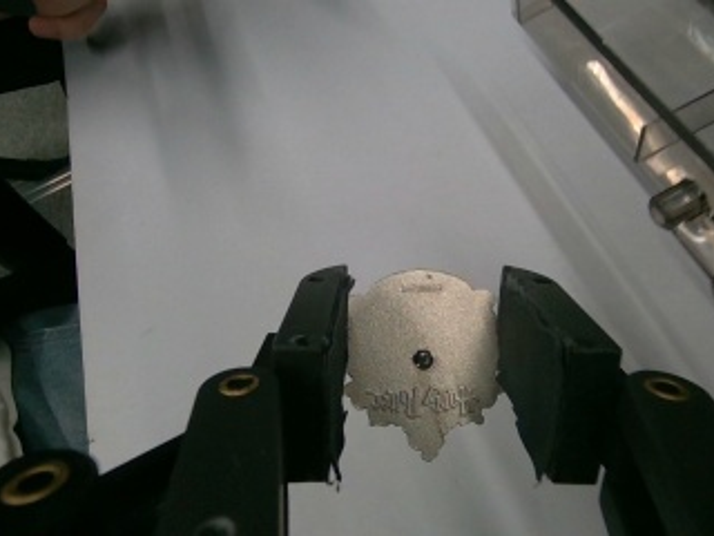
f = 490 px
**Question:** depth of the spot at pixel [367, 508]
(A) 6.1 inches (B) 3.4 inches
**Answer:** A

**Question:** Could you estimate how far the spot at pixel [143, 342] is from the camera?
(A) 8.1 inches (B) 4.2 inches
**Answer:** A

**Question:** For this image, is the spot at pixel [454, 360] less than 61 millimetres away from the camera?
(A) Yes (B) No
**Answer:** B

